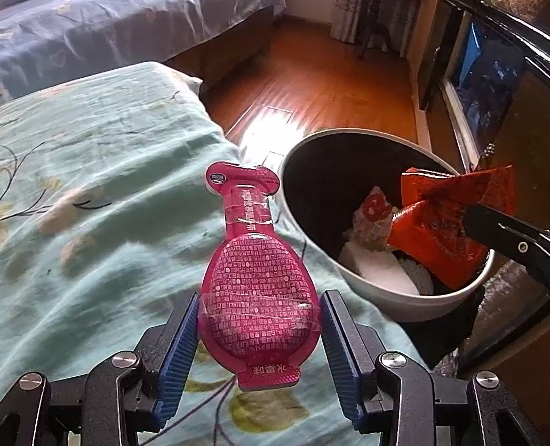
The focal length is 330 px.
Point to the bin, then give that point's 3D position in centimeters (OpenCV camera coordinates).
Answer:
(387, 297), at (7.0, 4.6, 19.5)

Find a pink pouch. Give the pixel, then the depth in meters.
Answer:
[256, 286], 0.115 meters

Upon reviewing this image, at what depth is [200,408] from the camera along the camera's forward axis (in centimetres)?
12.5

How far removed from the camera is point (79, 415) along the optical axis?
61 mm

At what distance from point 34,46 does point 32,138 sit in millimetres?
357

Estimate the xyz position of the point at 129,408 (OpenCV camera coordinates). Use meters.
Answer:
(-0.033, 0.044, 0.063)

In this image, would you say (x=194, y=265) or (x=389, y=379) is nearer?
(x=389, y=379)

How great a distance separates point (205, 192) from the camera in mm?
208

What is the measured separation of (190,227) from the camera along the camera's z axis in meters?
0.195

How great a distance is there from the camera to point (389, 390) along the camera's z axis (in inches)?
2.82

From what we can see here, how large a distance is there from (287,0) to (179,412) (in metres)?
2.736

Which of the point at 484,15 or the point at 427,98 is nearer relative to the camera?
the point at 484,15

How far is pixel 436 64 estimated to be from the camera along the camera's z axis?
988mm

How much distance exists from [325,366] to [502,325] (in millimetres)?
381

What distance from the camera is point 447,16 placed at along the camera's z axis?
2.900ft

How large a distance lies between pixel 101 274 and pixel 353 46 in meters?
2.346

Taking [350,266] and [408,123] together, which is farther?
[408,123]

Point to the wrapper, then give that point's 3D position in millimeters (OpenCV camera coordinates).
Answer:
[445, 217], at (89, -3, 156)

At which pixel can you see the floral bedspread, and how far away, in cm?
(7, 238), 16.8 cm

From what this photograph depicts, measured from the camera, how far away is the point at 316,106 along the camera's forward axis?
52.33 inches

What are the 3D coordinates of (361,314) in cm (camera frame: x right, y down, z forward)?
(4.7, 4.8, 16.7)
